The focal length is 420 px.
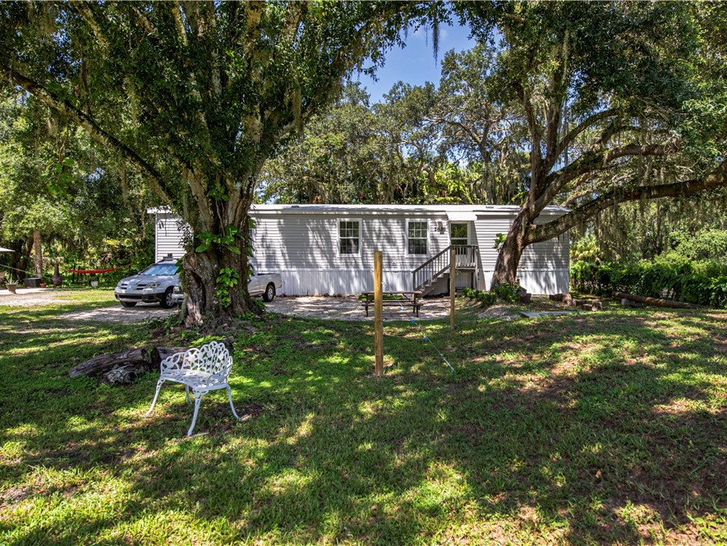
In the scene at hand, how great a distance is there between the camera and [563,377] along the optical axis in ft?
15.1

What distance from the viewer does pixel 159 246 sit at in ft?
52.4

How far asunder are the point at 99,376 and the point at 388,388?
11.8ft

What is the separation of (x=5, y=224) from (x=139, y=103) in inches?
719

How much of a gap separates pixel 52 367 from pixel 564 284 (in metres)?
15.1

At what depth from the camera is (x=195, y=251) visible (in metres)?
7.55

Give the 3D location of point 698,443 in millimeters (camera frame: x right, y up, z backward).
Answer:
(2459, -1249, -2910)

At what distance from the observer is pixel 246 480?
118 inches

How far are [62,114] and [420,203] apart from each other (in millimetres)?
18142

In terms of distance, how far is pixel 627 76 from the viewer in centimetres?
762

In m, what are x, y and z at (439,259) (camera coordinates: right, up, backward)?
(2.76, 0.49, -14.97)

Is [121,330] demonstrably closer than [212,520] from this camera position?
No

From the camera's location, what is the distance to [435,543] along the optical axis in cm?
229

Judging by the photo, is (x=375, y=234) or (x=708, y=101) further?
(x=375, y=234)

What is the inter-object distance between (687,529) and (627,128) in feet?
31.4

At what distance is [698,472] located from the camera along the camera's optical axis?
2.61m

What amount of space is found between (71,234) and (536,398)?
2423 centimetres

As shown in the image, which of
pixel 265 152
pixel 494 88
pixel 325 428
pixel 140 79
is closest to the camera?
pixel 325 428

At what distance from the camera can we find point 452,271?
8554mm

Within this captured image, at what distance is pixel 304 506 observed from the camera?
2.67 metres

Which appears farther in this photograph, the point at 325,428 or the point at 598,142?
the point at 598,142

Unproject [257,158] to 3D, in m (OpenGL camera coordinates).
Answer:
(-1.78, 1.95, -7.31)

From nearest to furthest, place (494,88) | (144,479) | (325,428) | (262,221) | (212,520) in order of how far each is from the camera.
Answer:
(212,520) < (144,479) < (325,428) < (494,88) < (262,221)
